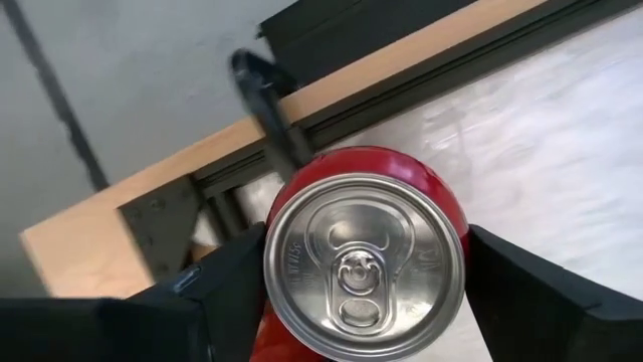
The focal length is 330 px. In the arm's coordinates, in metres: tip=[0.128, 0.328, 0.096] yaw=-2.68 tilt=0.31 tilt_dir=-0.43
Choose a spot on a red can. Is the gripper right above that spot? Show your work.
Red can: at (364, 263)
Where the gripper would land: (354, 241)
Gap right in the image: about 0.005 m
Gap up in the image: about -0.001 m
Image right, in the arm's axes = (cos(yaw), sin(yaw)) = (cos(-2.68), sin(-2.68)) = (-0.895, -0.445)
Image up, in the arm's axes = (-sin(yaw), cos(yaw)) = (0.445, -0.895)
Move = gap right * image right + gap up * image up = 0.005 * (-0.895, -0.445) + (-0.001) * (0.445, -0.895) = (-0.005, -0.001) m
Target = tip + move = (0.128, 0.328) + (-0.005, -0.001) = (0.123, 0.327) m
Distance to move = sqrt((-0.005)^2 + (-0.001)^2) = 0.005 m
Lined up (within 0.02 m)? 0.005 < 0.02, so yes
